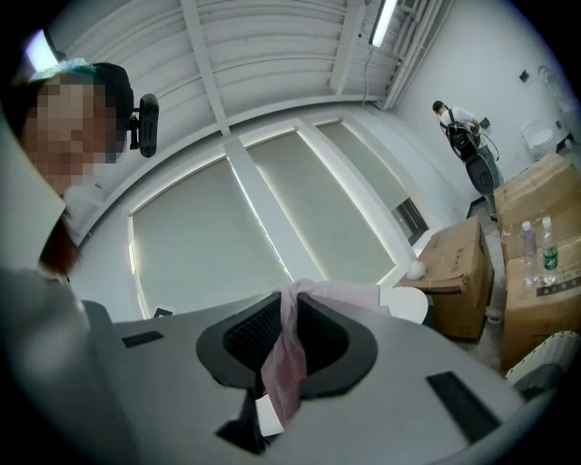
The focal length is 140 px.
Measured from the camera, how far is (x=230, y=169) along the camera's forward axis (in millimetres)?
1379

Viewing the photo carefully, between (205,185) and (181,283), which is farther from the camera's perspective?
(205,185)

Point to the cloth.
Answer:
[281, 363]

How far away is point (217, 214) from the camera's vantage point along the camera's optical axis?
3.993 feet

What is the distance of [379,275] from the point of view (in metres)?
1.142

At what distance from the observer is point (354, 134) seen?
168.9 centimetres

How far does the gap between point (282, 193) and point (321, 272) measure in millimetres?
814

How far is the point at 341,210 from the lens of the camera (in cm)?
130.8

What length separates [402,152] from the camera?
1416mm

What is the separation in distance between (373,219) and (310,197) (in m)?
0.661

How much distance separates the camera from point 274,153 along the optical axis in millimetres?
1467

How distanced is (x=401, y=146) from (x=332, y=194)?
1388mm

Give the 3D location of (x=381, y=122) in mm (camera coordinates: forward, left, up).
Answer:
(1615, -1418, 1675)

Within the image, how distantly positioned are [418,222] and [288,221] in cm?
169.6

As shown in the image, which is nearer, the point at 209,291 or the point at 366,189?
the point at 209,291

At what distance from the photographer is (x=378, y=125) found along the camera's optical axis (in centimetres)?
156.2

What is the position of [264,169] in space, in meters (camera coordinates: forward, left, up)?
(1.386, 0.291, 0.627)
